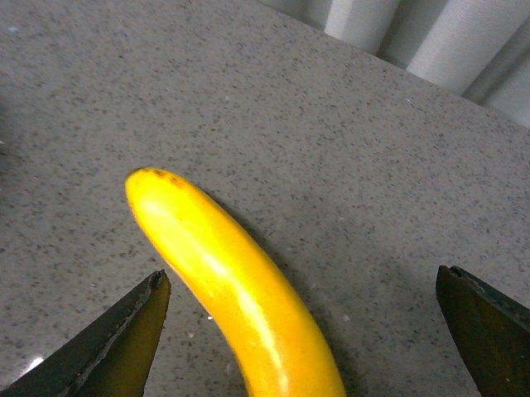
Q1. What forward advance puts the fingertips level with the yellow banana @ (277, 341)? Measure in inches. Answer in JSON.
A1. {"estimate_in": 0.3}

